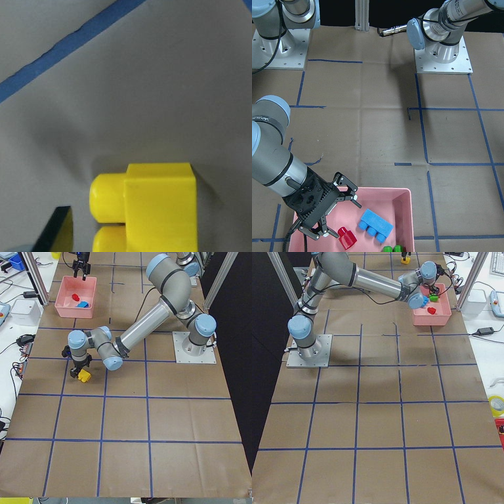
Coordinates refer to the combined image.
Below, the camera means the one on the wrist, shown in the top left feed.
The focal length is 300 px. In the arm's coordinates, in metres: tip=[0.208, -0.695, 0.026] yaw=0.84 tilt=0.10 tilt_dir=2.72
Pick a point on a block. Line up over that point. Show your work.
Block: pixel (151, 207)
Going straight down, the gripper lands at: (167, 211)
Gap right in the picture ≈ -0.008 m
Gap up in the picture ≈ 0.004 m
Picture right, in the arm's axes = (cos(yaw), sin(yaw)) = (cos(0.84), sin(0.84)) = (0.667, 0.745)
Picture up, in the arm's axes = (-sin(yaw), cos(yaw)) = (-0.745, 0.667)
Move = gap right × picture right + gap up × picture up = -0.008 × (0.667, 0.745) + 0.004 × (-0.745, 0.667) = (-0.008, -0.003) m
Goal = tip + move = (0.208, -0.695) + (-0.008, -0.003) = (0.200, -0.698) m
Length of the move = √((-0.008)² + (-0.003)²) = 0.009 m
Lined up already (within 0.02 m)? 0.009 < 0.02, so yes
